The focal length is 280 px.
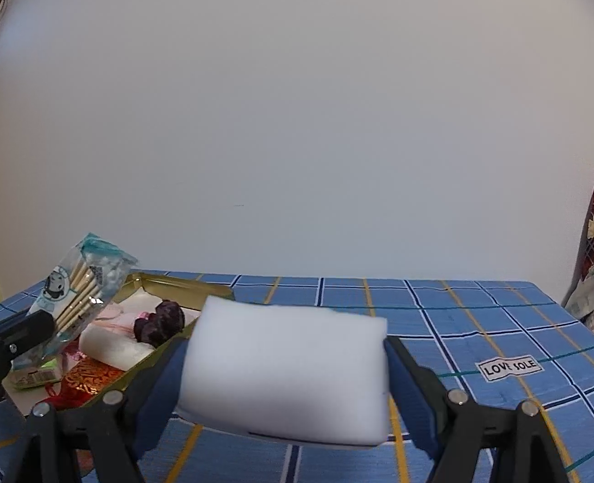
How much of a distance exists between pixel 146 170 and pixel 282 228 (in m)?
0.280

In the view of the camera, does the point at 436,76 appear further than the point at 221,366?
Yes

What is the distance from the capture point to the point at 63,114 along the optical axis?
387mm

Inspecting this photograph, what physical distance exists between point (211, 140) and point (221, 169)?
5.6 cm

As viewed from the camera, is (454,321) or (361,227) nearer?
(454,321)

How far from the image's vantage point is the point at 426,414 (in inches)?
2.54

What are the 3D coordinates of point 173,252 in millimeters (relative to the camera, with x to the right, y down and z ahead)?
(-238, 17, 506)

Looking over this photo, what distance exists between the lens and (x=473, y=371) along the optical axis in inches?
8.47

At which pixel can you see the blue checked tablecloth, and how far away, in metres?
[474, 319], 0.314 metres

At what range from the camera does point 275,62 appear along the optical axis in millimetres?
420

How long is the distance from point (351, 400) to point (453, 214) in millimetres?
445

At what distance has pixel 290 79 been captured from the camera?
424 millimetres

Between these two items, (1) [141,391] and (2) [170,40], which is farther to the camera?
(2) [170,40]

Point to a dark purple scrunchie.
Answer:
(158, 319)

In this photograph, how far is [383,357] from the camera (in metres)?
0.103

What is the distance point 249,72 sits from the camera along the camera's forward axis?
42.4 centimetres

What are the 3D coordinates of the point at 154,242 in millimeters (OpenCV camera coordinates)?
(-280, -2, 502)

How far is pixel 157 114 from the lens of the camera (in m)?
0.430

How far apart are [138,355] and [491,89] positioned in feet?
2.168

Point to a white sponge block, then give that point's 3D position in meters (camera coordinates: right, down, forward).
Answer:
(288, 369), at (-0.003, 0.048, 0.097)
